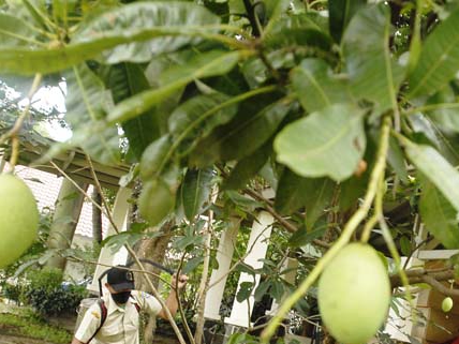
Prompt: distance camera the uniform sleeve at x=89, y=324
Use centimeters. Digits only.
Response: 493.6

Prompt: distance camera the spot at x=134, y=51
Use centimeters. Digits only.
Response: 224.4

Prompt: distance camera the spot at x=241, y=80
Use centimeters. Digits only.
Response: 234.5

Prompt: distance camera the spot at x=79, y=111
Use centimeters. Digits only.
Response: 227.5

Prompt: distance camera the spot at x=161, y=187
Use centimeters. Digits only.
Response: 232.1

